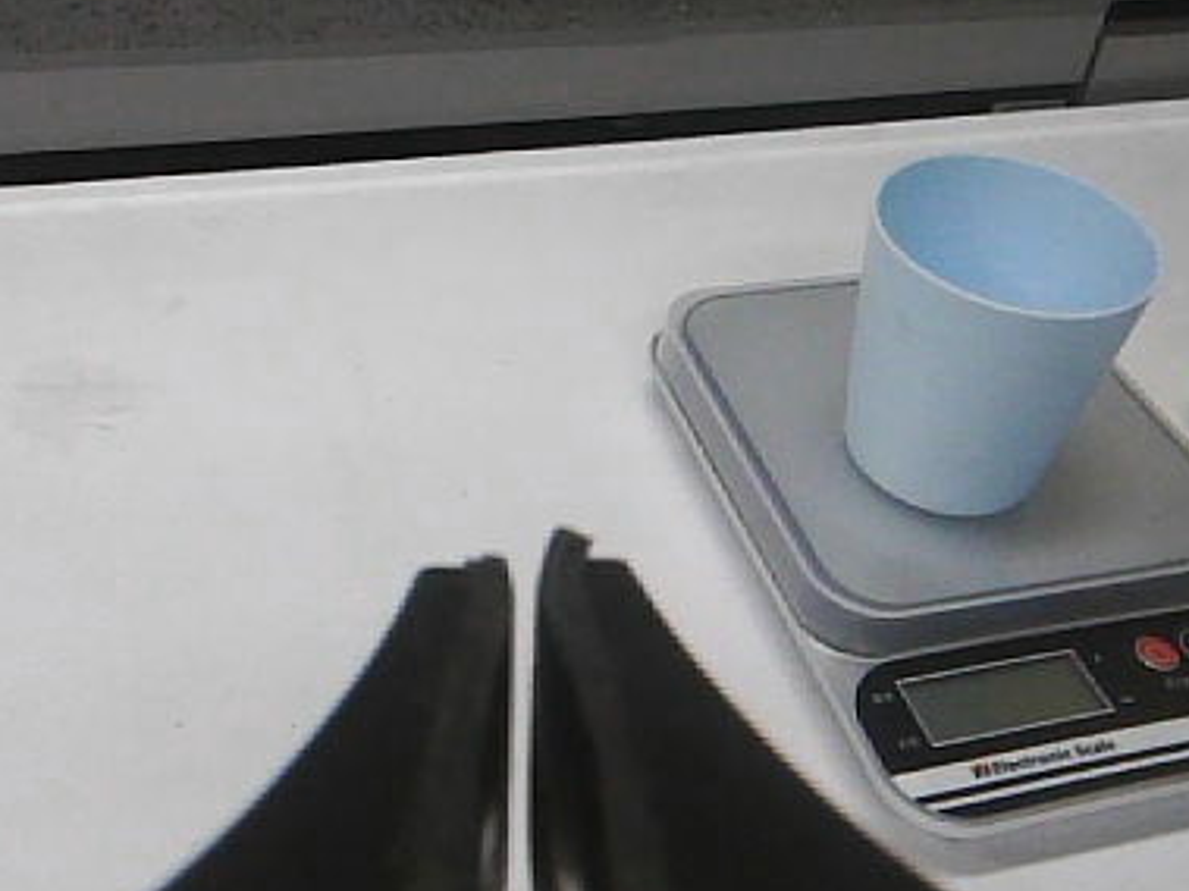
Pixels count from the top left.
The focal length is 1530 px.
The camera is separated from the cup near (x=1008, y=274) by 0.447 m.
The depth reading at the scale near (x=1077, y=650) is 0.422 m.
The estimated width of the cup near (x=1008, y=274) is 0.064 m.
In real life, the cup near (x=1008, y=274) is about 0.100 m long.
